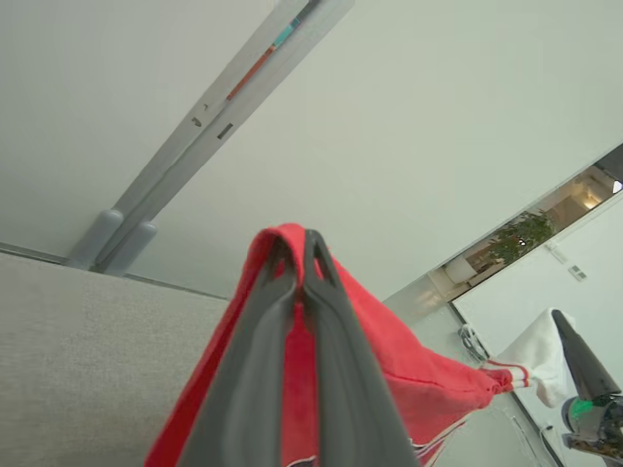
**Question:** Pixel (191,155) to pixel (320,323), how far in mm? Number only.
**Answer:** 501

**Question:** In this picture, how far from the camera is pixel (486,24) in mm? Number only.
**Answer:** 526

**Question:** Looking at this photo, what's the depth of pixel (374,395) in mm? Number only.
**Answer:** 59

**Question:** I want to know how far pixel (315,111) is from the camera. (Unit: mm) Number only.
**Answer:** 528

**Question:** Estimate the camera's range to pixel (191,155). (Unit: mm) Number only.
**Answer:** 507

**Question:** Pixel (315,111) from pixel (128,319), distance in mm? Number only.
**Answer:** 414

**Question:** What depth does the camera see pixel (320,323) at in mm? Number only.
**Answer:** 74

